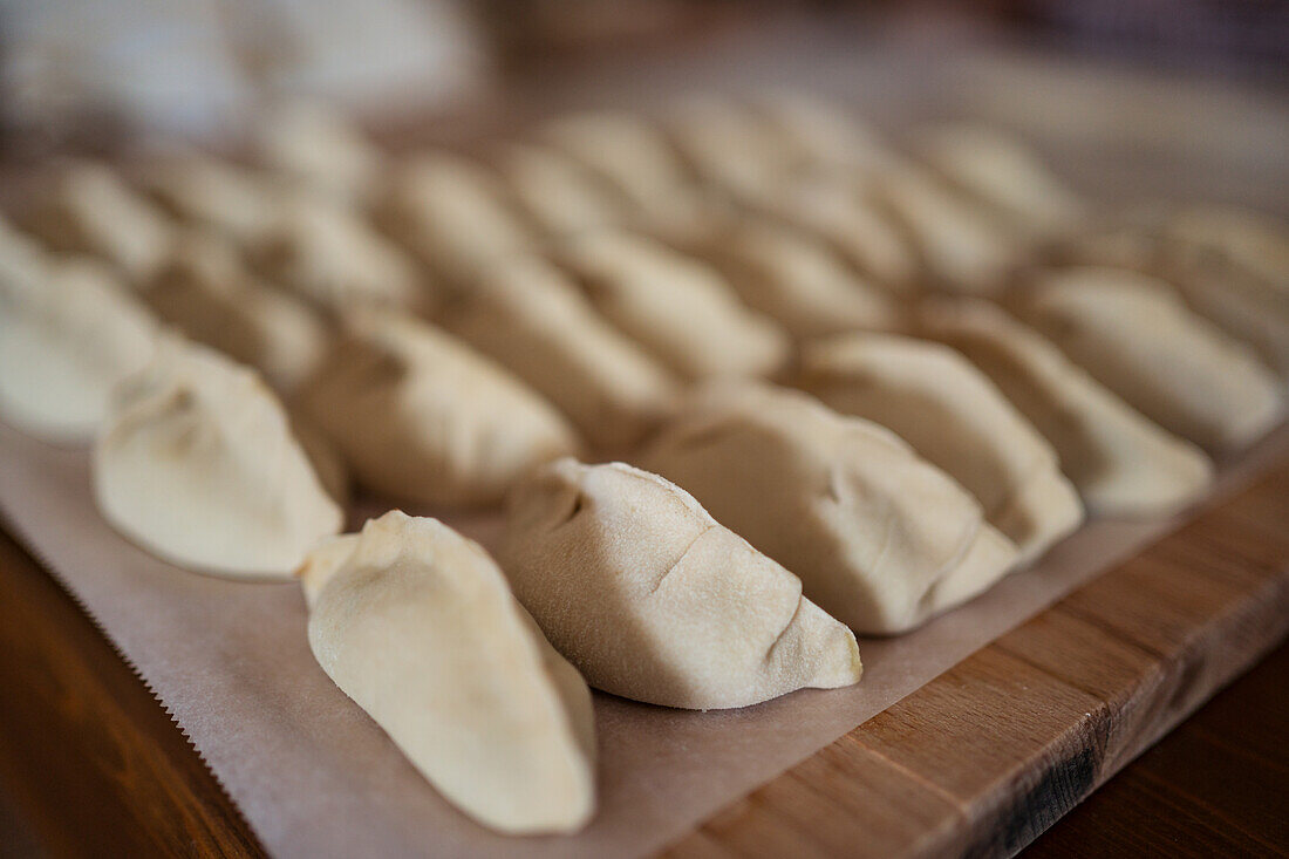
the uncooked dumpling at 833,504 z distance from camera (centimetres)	33.4
